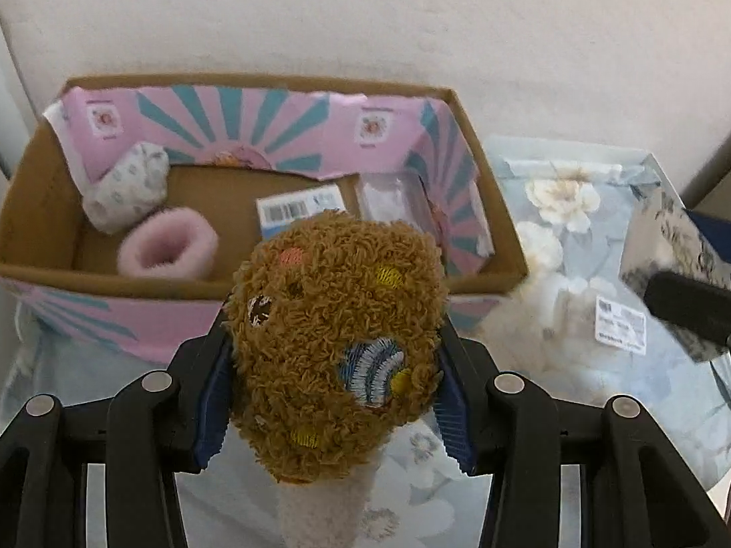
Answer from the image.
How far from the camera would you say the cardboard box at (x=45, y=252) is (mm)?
approximately 236 millimeters
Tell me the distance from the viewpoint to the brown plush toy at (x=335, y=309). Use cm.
approximately 9.7 centimeters
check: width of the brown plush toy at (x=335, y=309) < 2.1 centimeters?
no
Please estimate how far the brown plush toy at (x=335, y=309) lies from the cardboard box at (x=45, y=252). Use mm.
approximately 245 millimeters
